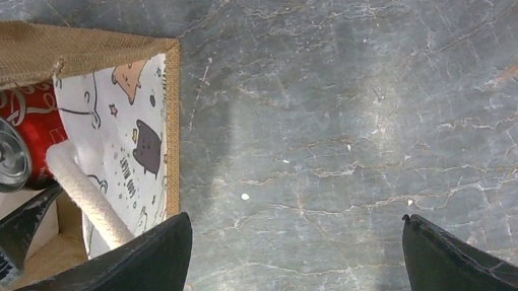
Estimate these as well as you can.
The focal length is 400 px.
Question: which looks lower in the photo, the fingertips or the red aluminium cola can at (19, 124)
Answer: The fingertips

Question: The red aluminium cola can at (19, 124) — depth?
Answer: ~226 mm

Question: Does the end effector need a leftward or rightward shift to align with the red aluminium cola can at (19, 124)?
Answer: Left

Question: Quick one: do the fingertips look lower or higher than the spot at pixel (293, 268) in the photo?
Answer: Higher

